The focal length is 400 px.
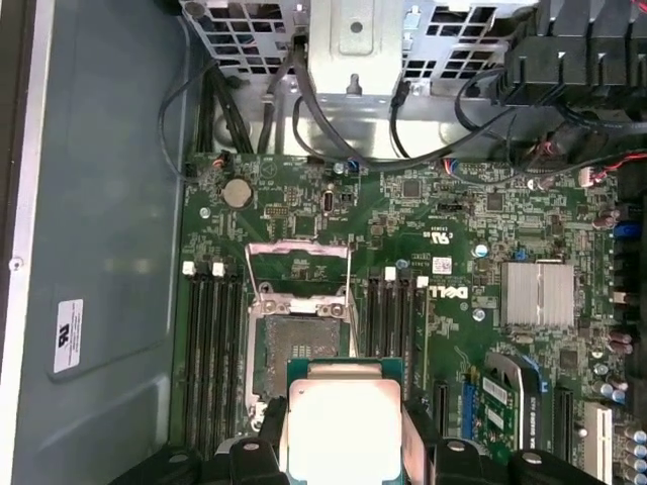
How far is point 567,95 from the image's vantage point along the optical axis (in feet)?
0.719

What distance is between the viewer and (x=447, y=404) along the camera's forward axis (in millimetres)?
271

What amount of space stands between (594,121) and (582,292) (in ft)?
0.395

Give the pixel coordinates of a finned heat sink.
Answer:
(538,293)

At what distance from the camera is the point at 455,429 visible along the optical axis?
271 millimetres

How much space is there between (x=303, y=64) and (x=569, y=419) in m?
0.278

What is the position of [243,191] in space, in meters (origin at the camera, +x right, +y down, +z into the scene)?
(-0.056, -0.040, 0.283)

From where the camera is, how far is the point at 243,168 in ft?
0.950

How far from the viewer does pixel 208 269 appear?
27.5 cm

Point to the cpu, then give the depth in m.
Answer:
[344, 425], 0.151 m

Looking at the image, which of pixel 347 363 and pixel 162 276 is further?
pixel 162 276

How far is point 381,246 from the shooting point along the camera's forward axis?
28.1cm

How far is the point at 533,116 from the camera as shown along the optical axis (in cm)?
27.4

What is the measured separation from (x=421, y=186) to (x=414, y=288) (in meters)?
0.072

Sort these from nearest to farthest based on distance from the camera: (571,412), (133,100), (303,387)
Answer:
(303,387) < (133,100) < (571,412)

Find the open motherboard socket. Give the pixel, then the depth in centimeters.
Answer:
(298, 345), 27.7 centimeters

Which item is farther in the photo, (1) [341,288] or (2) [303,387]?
(1) [341,288]

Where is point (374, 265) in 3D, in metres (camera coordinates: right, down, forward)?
(0.037, 0.012, 0.281)

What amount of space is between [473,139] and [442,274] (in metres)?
0.102

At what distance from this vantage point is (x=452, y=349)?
0.275 m
